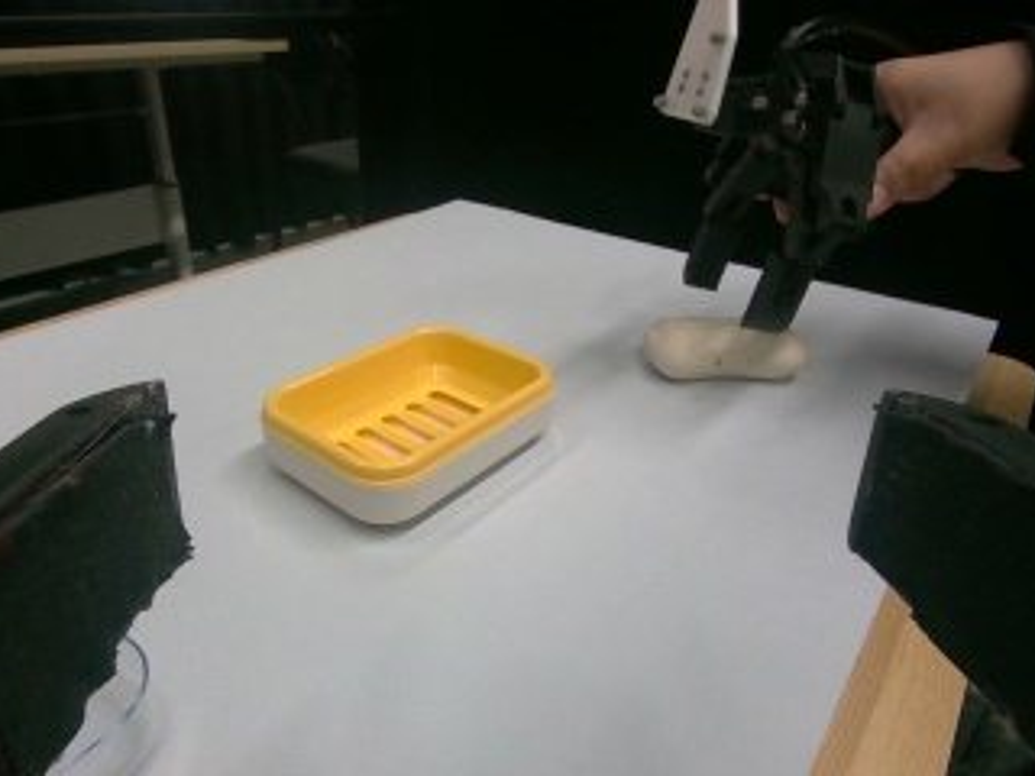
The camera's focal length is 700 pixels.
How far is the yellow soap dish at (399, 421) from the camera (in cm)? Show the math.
True span ≈ 13.6 cm
Opposite edges: (295, 475), (543, 363)
Span in pixels = √((543 - 295)² + (475 - 363)²) = 272 px
Distance = focal length × true span / span in pixels = 700 × 13.6 / 272 = 35.0 cm
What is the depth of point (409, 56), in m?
1.144
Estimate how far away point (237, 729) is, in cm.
21.8
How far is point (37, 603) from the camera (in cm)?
6.4
